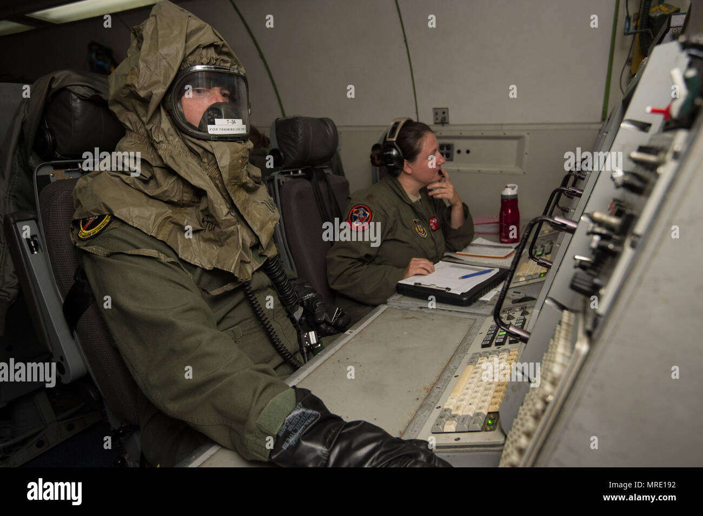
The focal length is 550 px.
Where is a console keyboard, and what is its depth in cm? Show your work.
Location: (477, 394)
Edge pixels: (451, 431), (506, 349)
Size in the image = √((506 − 451)² + (431 − 349)²) = 99 px
Physical size ≈ 19.6 cm
Depth = focal length × physical size / size in the image = 550 × 19.6 / 99 = 108.9 cm
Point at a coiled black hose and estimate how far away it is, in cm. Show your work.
Location: (269, 326)
Edge pixels: (244, 282), (294, 368)
Size in the image = √((294 − 244)² + (368 − 282)²) = 99 px
Physical size ≈ 26.5 cm
Depth = focal length × physical size / size in the image = 550 × 26.5 / 99 = 147.2 cm
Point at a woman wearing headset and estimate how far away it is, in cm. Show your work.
Location: (400, 220)
Edge pixels: (359, 300), (436, 141)
Size in the image = √((436 − 359)² + (300 − 141)²) = 177 px
Physical size ≈ 66.6 cm
Depth = focal length × physical size / size in the image = 550 × 66.6 / 177 = 206.9 cm
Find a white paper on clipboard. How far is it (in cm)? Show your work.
Location: (451, 277)
Edge pixels: (398, 281), (497, 273)
Size in the image = √((497 − 398)² + (281 − 273)²) = 99 px
Physical size ≈ 31.3 cm
Depth = focal length × physical size / size in the image = 550 × 31.3 / 99 = 173.9 cm
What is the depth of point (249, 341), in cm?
143.4
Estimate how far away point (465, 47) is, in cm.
255.5
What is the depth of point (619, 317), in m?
0.719
